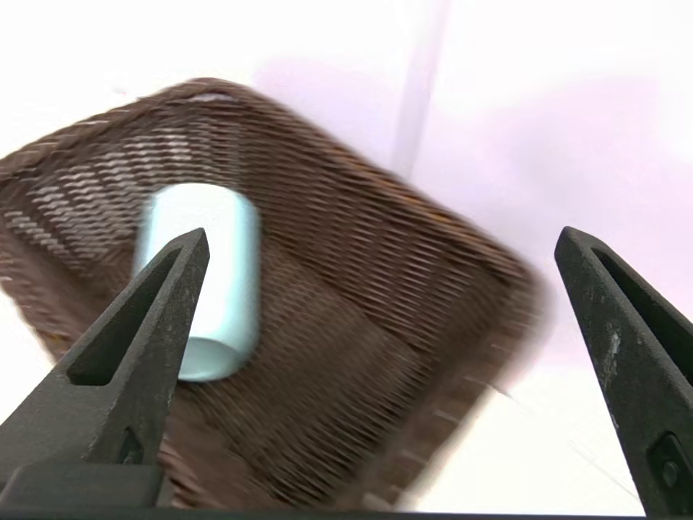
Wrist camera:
[request] The point at (73, 144) is it farther from camera than the point at (204, 84)? Write 1 for yes and 0 for no.
[reply] 0
[request] Quick one: depth of the point at (512, 399) in centimetres? Digits only.
[reply] 31.4
[request] Which is the far one, the point at (278, 227) or the point at (443, 92)?
[reply] point at (278, 227)
[request] What's the camera's distance to the point at (619, 481) in centimetres? Digits only.
[reply] 28.0
[request] Give me the range from the camera to the point at (198, 461). Answer in centimetres. Digits only.
[reply] 21.2
